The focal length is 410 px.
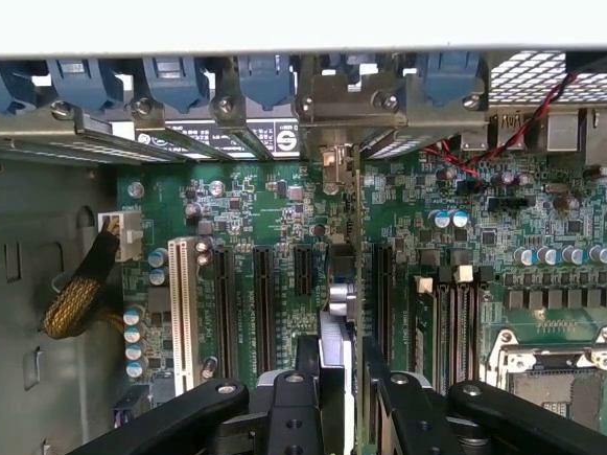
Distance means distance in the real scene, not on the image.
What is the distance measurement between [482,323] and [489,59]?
16.2 cm

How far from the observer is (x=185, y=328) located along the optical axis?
20.7 centimetres

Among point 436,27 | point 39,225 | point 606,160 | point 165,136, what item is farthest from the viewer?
point 606,160

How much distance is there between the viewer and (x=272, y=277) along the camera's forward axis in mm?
212

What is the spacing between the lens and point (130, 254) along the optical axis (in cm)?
20.0

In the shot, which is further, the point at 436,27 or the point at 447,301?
the point at 447,301

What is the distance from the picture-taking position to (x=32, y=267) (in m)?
0.158

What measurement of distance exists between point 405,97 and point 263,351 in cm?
16.0

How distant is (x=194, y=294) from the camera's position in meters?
0.213

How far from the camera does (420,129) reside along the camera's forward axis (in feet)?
0.350

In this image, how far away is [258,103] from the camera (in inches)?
3.69

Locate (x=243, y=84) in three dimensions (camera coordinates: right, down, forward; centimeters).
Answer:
(-1.3, -3.1, 8.8)

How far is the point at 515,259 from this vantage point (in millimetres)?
215

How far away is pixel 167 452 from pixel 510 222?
195 millimetres

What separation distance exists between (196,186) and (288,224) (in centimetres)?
5.1

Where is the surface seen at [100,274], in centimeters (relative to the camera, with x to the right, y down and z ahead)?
(-7.6, 1.8, 15.4)

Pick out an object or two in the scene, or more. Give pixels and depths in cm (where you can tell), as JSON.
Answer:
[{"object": "motherboard", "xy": [496, 241], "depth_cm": 21.5}, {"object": "gpu", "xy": [337, 312]}]

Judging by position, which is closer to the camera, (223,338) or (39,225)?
(39,225)
